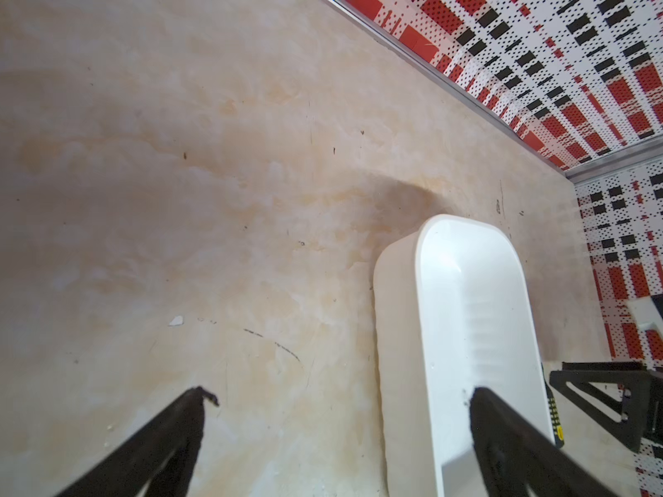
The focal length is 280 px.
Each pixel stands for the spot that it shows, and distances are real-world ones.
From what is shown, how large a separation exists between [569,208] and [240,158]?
27.86 inches

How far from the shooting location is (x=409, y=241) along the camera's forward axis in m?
0.219

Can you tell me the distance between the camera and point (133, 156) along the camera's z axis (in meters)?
0.185

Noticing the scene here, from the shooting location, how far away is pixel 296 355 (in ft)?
0.677

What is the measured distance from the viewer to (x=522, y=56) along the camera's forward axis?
1.425ft

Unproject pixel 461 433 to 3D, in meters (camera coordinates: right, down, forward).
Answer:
(0.128, 0.171, 0.276)

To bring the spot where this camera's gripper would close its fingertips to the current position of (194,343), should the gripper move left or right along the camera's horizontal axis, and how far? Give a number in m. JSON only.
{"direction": "left", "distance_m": 0.086}

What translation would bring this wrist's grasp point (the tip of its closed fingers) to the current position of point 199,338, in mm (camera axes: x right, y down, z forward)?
(-84, 4, 80)

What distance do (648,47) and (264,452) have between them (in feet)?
2.305

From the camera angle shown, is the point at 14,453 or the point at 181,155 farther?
the point at 181,155

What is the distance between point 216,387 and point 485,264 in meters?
0.284

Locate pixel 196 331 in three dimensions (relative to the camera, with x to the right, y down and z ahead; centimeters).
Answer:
(-8.5, 4.9, 17.6)

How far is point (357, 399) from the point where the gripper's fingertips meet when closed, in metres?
0.146

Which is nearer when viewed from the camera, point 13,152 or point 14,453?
point 14,453

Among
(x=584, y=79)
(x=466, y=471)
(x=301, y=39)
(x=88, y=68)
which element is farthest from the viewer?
(x=584, y=79)

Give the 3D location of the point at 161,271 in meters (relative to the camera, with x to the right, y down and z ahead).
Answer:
(-0.107, 0.014, 0.176)

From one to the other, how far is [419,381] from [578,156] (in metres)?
0.718

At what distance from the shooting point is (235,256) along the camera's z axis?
7.86 inches

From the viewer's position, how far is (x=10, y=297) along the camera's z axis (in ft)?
0.463

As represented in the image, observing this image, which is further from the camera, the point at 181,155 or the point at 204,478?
the point at 181,155

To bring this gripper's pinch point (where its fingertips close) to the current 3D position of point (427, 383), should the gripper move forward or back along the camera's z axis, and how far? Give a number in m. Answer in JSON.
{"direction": "forward", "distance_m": 0.087}

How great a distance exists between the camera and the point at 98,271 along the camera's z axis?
16.1 cm

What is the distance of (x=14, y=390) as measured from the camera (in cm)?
13.4

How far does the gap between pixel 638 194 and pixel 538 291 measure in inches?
16.75

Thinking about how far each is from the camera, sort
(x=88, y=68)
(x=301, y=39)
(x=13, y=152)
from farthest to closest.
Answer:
1. (x=301, y=39)
2. (x=88, y=68)
3. (x=13, y=152)

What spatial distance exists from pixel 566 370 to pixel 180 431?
15.17 inches

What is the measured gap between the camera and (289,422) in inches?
7.59
